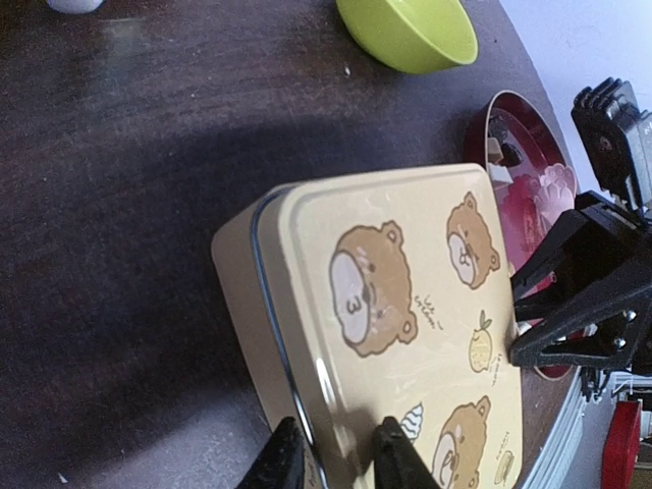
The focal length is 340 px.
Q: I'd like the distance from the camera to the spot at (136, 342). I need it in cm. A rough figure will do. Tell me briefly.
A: The spot at (136, 342) appears at a camera distance of 11 cm.
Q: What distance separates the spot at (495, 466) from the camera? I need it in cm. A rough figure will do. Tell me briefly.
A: The distance between the lens and the spot at (495, 466) is 14 cm.
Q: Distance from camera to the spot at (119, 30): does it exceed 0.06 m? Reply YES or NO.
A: YES
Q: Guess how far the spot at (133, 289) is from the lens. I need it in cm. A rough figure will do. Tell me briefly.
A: The range from the camera to the spot at (133, 289) is 11 cm.
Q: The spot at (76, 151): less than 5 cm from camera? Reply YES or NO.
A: NO
